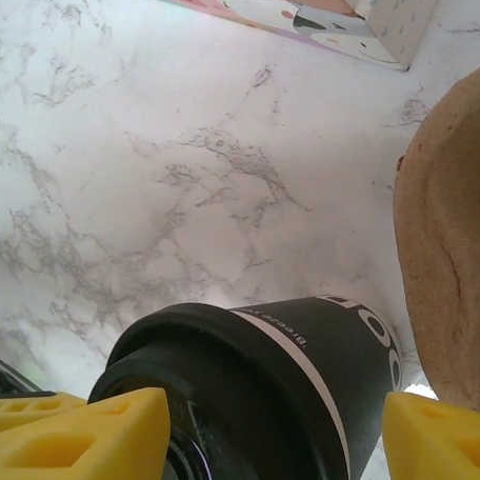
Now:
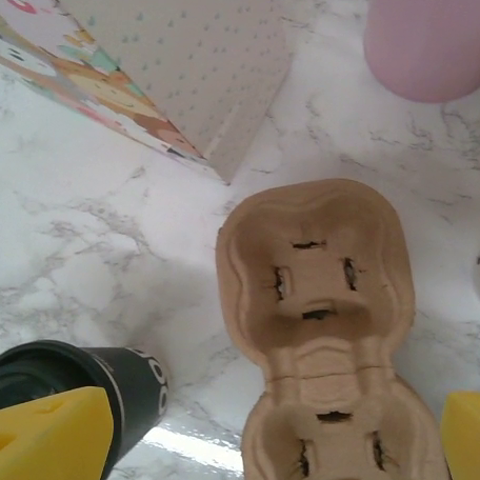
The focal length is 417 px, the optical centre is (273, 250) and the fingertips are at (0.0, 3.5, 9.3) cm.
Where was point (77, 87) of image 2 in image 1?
out of view
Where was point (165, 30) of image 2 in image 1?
out of view
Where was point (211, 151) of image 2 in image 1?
out of view
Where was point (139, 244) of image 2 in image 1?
[273, 187]
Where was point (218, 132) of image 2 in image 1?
out of view
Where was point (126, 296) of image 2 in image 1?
[263, 263]
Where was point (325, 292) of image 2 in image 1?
out of view
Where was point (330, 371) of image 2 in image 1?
out of view
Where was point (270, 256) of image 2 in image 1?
out of view
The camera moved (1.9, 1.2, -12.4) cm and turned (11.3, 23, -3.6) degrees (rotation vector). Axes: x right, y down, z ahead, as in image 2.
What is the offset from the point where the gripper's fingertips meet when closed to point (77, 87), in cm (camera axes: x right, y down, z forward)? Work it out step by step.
Match in image 1: out of view, so can't triangulate
Depth ≈ 22.8 cm
Right of the camera ≈ -10.9 cm
Down from the camera ≈ -9.0 cm
From the fingertips = (right, down, depth) − fingertips = (-10.9, -9.0, 22.8) − (0.0, 3.5, 9.3) = (-10.9, -12.5, 13.5) cm
Would closing now pinch that exact spot? no
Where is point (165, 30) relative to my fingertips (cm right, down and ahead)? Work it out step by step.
Match in image 1: out of view, so can't triangulate
Depth ≈ 18.5 cm
Right of the camera = (x − centre x) × depth ÷ focal length = (165 − 273) × 18.5 ÷ 417 = -4.8 cm
Down from the camera = (y − centre y) × depth ÷ focal length = (30 − 250) × 18.5 ÷ 417 = -9.8 cm
From the fingertips = (right, down, depth) − fingertips = (-4.8, -9.8, 18.5) − (0.0, 3.5, 9.3) = (-4.8, -13.3, 9.2) cm
Would closing now pinch that exact spot? no
